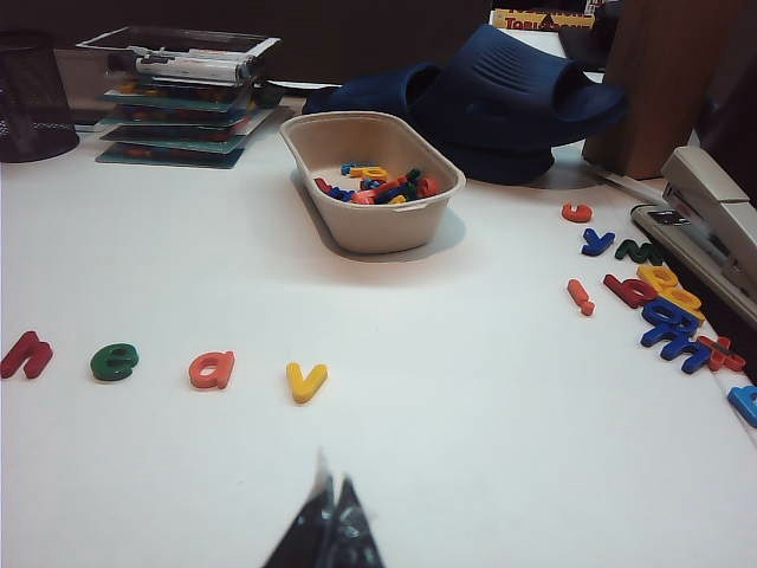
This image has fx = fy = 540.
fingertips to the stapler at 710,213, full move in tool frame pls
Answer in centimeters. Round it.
In the end effector's own frame, reaching the stapler at 710,213 takes a move of 23 cm to the right, 7 cm down and 29 cm forward.
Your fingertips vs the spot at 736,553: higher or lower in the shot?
The fingertips are higher in the shot.
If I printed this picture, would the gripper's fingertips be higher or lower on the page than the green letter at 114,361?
In the picture, the gripper's fingertips appear lower than the green letter at 114,361.
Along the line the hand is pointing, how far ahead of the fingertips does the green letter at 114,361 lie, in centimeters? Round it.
The green letter at 114,361 is 16 cm ahead.
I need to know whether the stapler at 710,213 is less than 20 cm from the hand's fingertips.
no
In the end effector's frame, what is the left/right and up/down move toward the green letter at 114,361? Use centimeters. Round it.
Go 14 cm to the left and 11 cm down.
